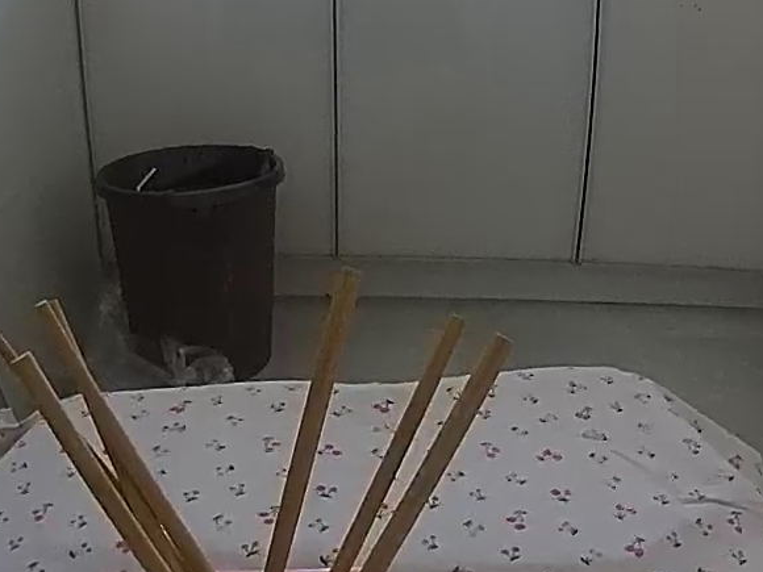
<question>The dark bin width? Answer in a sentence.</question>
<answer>It's about 21.7 cm across.</answer>
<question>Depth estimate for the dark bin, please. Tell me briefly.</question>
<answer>Around 99.8 cm.</answer>
